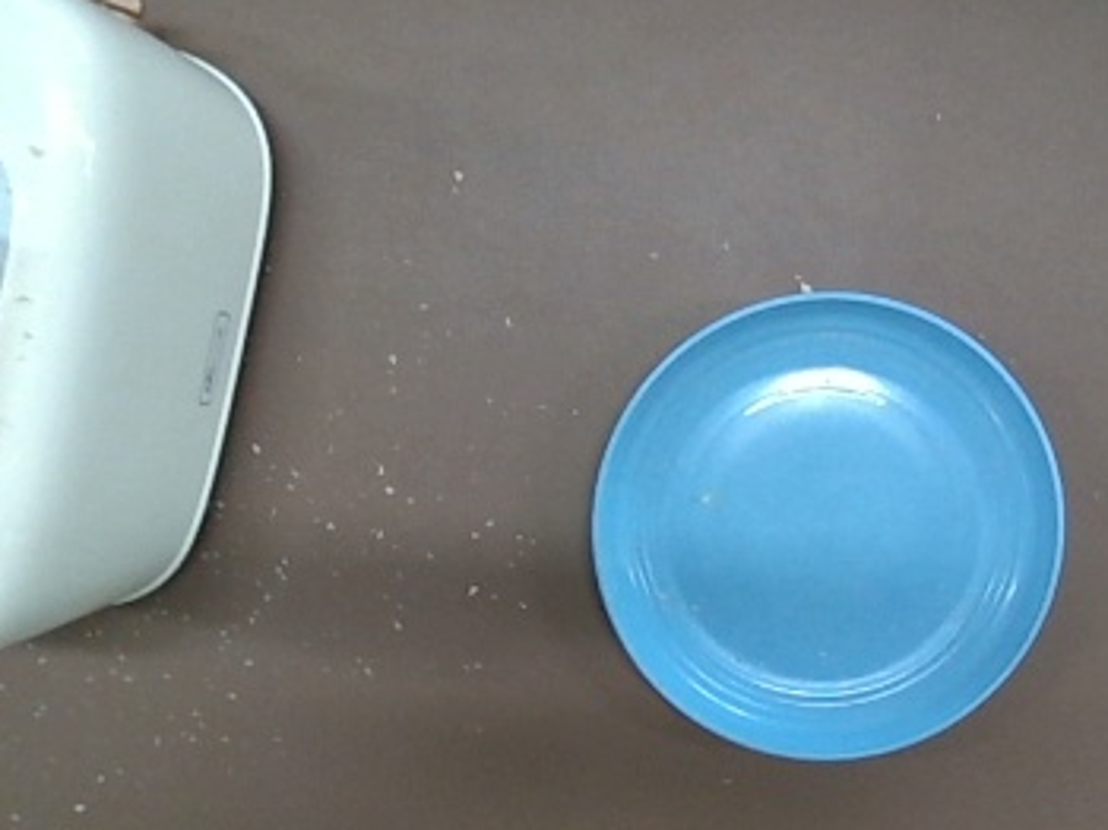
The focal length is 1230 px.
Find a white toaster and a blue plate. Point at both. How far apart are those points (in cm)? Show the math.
White toaster: pixel (106, 296), depth ≈ 37.9 cm
Blue plate: pixel (827, 524), depth ≈ 53.4 cm
Offset in the image plane ≈ 25.3 cm
Depth offset = 53.4 - 37.9 = 15.5 cm
Straight-line distance = √(offset in the image plane² + depth offset²) = √(25.3² + 15.5²) = 29.7 cm
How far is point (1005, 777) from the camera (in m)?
0.56
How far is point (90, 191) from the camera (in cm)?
36.5
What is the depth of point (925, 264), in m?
0.53
